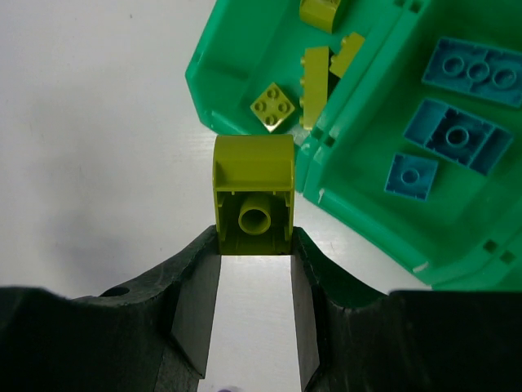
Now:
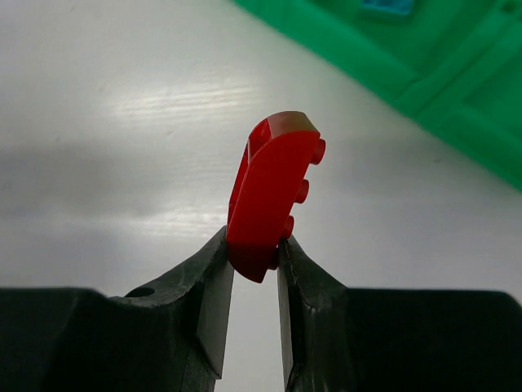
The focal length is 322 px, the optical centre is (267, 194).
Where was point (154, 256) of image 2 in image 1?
[224, 345]
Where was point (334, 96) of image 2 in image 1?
[368, 246]
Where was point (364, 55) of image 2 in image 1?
[384, 239]
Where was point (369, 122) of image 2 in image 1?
[399, 271]
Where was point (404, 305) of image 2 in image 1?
on the gripper
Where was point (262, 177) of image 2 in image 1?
moved
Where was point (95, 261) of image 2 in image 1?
hidden
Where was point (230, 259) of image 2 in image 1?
on the gripper
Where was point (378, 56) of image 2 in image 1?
[394, 242]
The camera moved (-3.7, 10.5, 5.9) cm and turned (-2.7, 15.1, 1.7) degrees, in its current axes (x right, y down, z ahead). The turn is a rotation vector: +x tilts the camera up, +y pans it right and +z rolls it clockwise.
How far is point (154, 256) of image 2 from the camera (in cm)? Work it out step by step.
Match in image 1: (224, 345)
Lens distortion: small
Without the rotation = (224, 345) rotated by (2.7, -15.1, -1.7) degrees = (139, 339)
Disparity in y = 339 − 256 = 83 px
Pixels from centre = 339 − 194 = 145 px
Depth = (focal length × move down − pixels from centre × move ahead) ÷ disparity = (322 × 10.5 − 145 × 5.9) ÷ 83 = (3381 − 855.5) ÷ 83 = 2525.5 ÷ 83 = 30.4 cm
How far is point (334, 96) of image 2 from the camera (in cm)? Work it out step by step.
Match in image 1: (368, 246)
Lens distortion: small
Without the rotation = (368, 246) rotated by (2.7, -15.1, -1.7) degrees = (281, 227)
Disparity in y = 227 − 96 = 131 px
Pixels from centre = 227 − 194 = 33 px
Depth = (focal length × move down − pixels from centre × move ahead) ÷ disparity = (322 × 10.5 − 33 × 5.9) ÷ 131 = (3381 − 194.7) ÷ 131 = 3186.3 ÷ 131 = 24.3 cm
